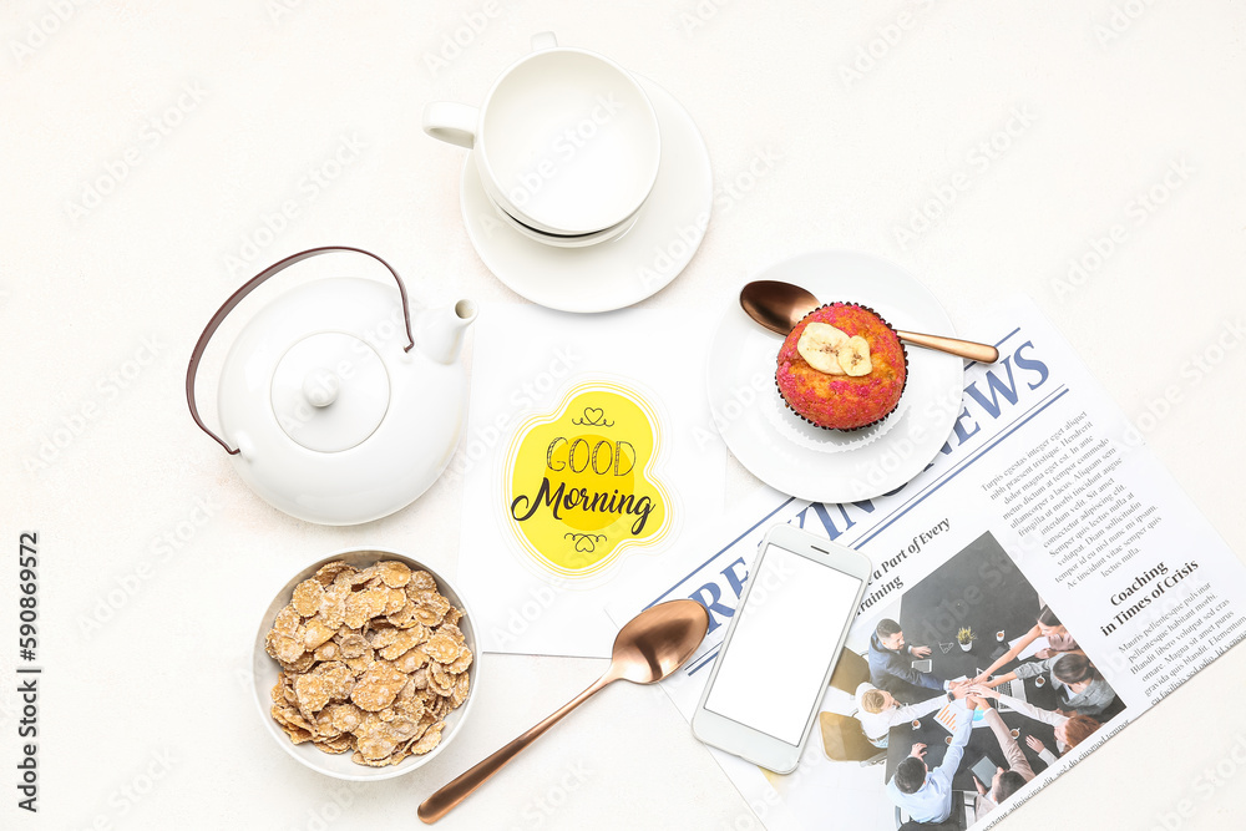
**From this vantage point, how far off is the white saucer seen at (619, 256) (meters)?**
Roughly 0.658 m

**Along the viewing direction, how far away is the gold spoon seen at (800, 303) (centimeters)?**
Roughly 65.9 cm

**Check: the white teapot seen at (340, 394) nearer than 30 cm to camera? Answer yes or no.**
No

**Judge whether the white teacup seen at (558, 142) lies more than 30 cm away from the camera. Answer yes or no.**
Yes

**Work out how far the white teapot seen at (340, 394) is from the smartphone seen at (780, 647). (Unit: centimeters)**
Roughly 29.1 cm

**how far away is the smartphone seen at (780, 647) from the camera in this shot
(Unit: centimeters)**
Roughly 65.6 cm

